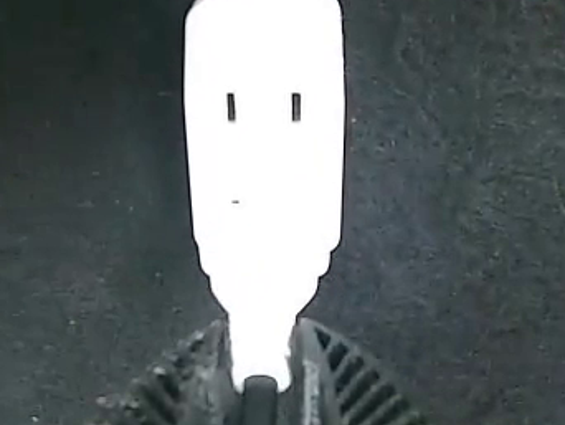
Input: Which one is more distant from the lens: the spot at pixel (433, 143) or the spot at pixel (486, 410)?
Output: The spot at pixel (486, 410).
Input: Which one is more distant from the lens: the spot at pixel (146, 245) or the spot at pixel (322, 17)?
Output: The spot at pixel (146, 245).
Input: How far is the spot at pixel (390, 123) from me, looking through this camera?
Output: 15.8 centimetres.
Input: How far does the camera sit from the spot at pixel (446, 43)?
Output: 15.2 centimetres.
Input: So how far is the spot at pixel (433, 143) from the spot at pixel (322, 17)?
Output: 4.3 centimetres.
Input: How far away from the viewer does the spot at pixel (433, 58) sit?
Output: 15.3 centimetres.
